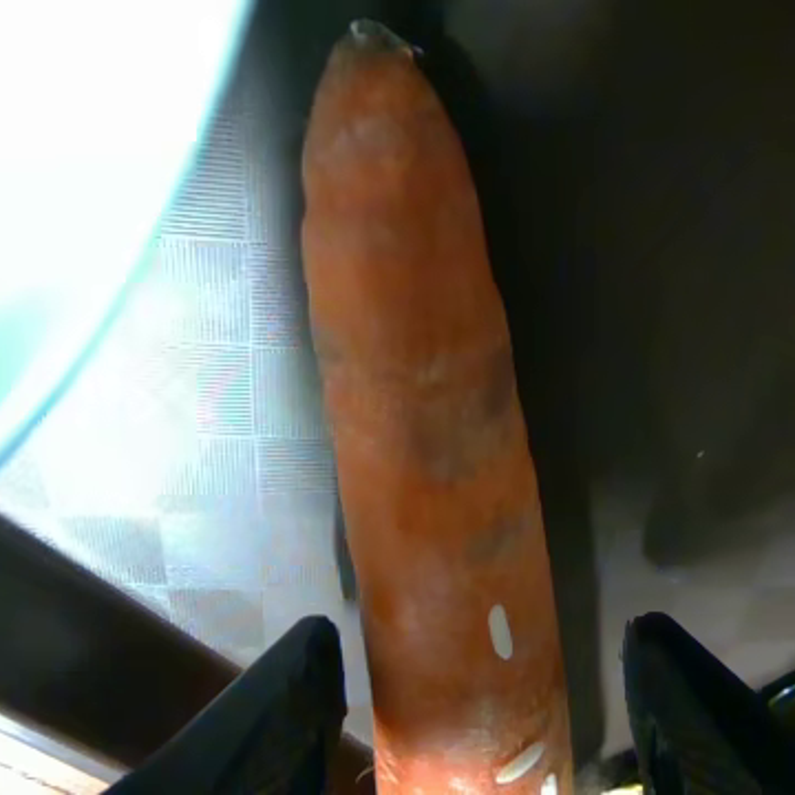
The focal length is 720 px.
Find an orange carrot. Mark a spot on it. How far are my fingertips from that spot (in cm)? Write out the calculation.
Where the fingertips would meet: pixel (476, 653), depth ≈ 9.5 cm
Orange carrot: pixel (442, 515), depth ≈ 7.9 cm
Ahead = object depth − fingertip depth = 7.9 − 9.5 = -1.6 cm
Right of the fingertips ≈ -0.4 cm
Down from the fingertips ≈ -2.1 cm
Total distance = √(ahead² + right² + down²) = √((-1.6)² + (-0.4)² + (-2.1)²) = 2.7 cm
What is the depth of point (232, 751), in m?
0.060
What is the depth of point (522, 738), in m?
0.088
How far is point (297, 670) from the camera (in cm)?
7.6
